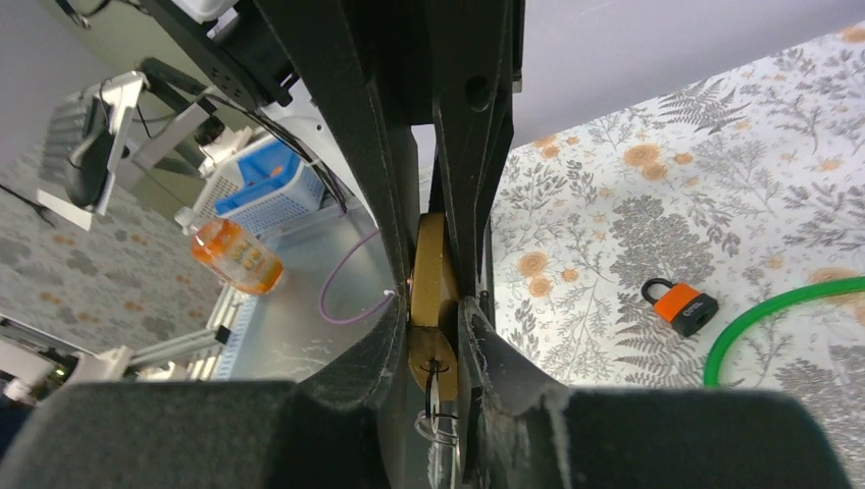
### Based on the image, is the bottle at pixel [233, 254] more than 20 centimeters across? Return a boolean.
false

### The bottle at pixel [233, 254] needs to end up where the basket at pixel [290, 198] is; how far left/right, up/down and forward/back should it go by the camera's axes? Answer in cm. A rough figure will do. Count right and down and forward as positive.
6, -11, 13

